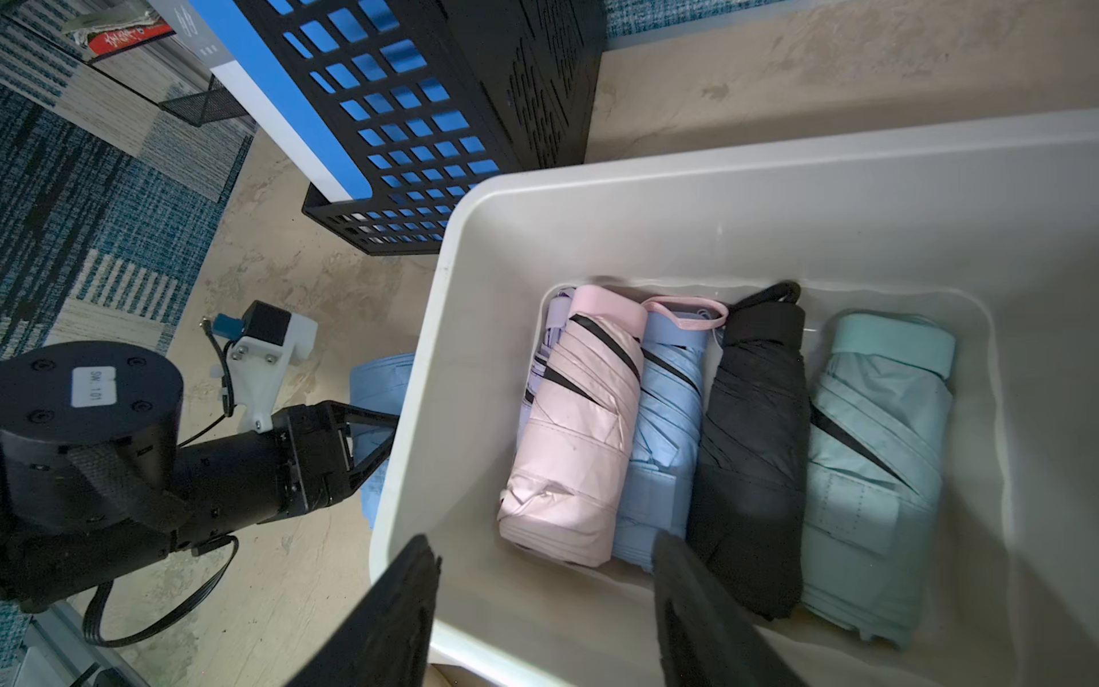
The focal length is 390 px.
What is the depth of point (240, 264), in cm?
57.1
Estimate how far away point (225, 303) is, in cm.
55.8
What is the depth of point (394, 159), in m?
0.283
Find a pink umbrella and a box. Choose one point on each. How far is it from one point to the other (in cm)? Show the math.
Pink umbrella: pixel (576, 429), depth: about 22.1 cm
Box: pixel (714, 167), depth: about 17.6 cm
Offset across the image: about 13.5 cm
Depth offset = 22.1 - 17.6 = 4.5 cm
Distance = sqrt(offset across the image^2 + depth offset^2) = sqrt(13.5^2 + 4.5^2) = 14.2 cm
